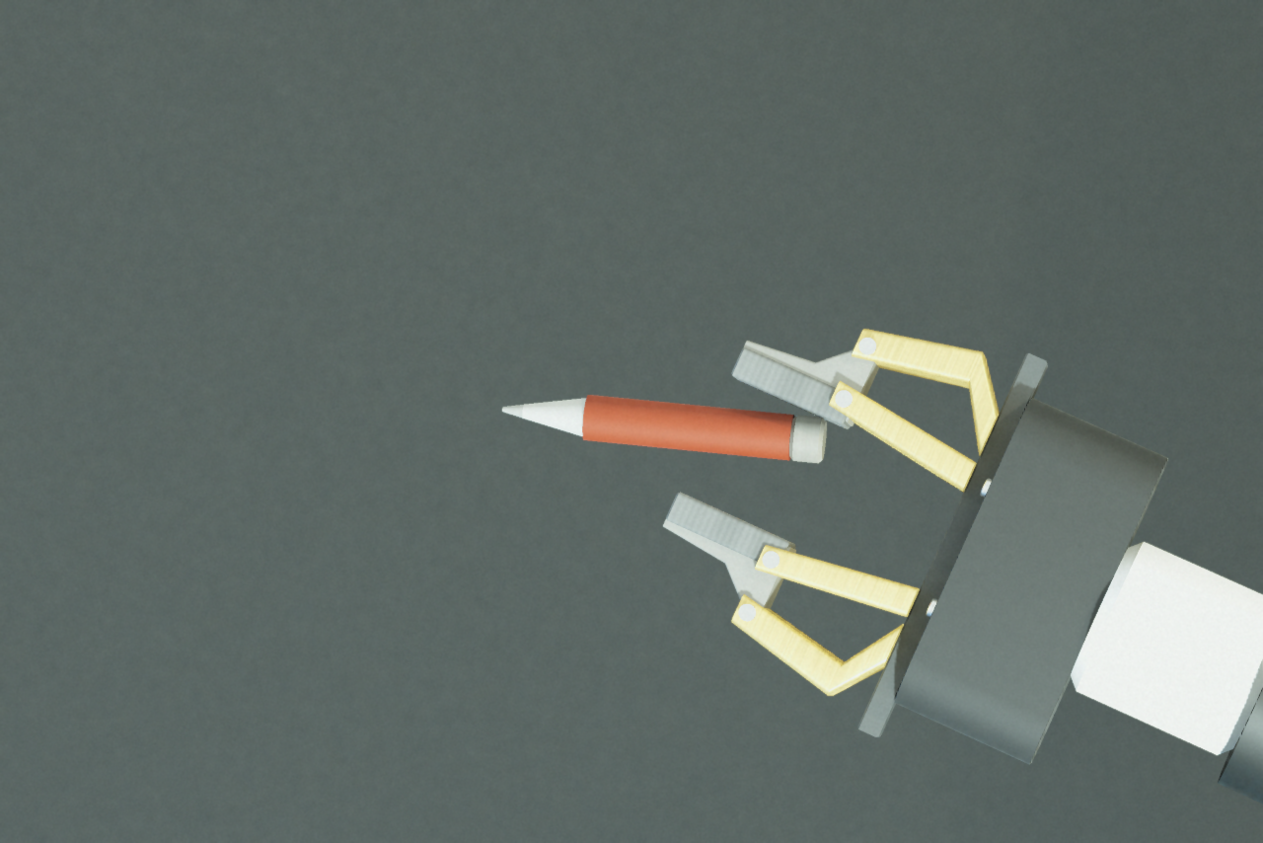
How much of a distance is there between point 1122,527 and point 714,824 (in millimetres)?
1157

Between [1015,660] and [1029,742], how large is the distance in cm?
2.1

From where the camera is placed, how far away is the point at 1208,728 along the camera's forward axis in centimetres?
104.2

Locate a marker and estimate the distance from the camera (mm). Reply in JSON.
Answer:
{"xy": [684, 426], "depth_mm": 1072}

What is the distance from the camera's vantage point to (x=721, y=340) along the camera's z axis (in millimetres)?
2191

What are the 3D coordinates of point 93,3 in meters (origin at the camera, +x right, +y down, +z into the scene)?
(-0.289, -0.224, 2.193)

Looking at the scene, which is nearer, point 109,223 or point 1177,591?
point 1177,591

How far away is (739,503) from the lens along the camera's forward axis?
218.9 cm

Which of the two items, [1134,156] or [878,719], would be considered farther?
[1134,156]

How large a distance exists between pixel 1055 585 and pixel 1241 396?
1.166m

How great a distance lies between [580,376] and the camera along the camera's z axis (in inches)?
86.21

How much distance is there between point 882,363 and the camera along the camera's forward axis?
1.062 metres

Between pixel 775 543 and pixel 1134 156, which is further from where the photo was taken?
pixel 1134 156

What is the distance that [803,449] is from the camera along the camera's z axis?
1068 mm

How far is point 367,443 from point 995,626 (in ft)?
3.821

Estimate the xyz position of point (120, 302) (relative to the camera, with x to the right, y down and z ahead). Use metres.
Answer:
(-0.274, -0.064, 2.190)

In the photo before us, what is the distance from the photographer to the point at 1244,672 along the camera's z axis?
1.034 m

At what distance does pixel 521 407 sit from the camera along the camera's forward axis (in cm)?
108.2
